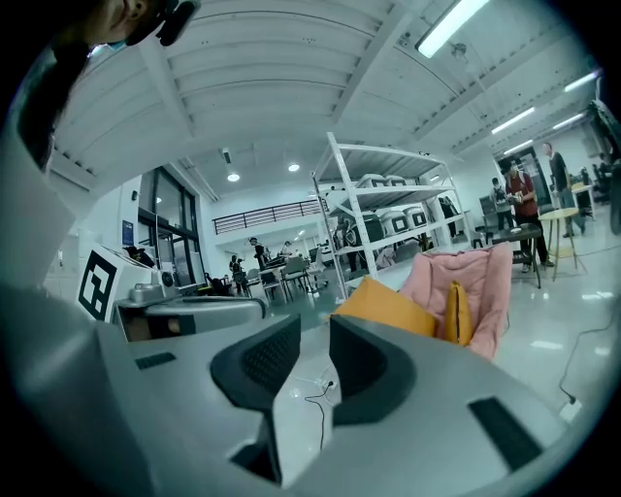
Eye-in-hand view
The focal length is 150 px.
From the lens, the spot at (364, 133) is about two hundred sixteen centimetres away.
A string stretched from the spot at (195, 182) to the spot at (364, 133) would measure five hundred eighty-two centimetres.
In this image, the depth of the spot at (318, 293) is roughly two hundred eighty-four centimetres.
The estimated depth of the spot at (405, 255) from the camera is one hundred eighty-eight centimetres.
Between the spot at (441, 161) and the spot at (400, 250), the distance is one hundred fifty-three centimetres.
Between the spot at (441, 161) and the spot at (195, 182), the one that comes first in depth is the spot at (441, 161).
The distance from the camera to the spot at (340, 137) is two hundred thirteen centimetres.
